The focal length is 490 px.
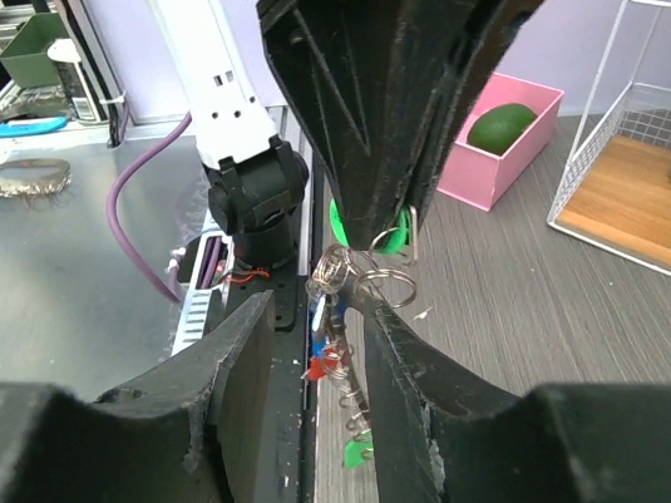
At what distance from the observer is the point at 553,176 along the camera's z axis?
597 mm

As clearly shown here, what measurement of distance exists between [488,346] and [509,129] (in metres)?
0.266

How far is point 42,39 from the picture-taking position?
93.6 centimetres

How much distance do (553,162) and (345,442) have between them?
1.417 ft

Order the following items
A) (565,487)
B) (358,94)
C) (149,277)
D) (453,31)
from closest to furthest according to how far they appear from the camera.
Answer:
(565,487) < (453,31) < (358,94) < (149,277)

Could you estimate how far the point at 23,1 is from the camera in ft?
3.708

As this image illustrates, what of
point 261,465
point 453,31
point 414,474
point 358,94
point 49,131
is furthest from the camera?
point 49,131

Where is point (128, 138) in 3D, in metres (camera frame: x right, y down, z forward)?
(-0.313, -0.171, 0.733)

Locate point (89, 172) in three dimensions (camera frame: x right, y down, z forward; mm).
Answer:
(-345, -111, 678)

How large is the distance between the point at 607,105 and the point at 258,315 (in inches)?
29.28

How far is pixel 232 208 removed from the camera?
1.403 ft

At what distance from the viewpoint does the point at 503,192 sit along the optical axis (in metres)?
0.579

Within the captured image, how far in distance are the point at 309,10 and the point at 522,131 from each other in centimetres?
47.0

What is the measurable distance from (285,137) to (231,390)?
25.40 inches

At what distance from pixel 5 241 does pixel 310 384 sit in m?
0.436

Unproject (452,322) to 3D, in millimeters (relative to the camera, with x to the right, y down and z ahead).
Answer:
(110, 68, 468)

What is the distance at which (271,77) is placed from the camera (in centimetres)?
71.9

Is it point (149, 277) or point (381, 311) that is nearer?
point (381, 311)

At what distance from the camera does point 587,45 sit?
66.1cm

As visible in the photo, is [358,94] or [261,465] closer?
[358,94]

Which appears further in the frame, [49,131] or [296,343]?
[49,131]

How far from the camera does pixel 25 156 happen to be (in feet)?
2.370

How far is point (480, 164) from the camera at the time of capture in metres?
0.531
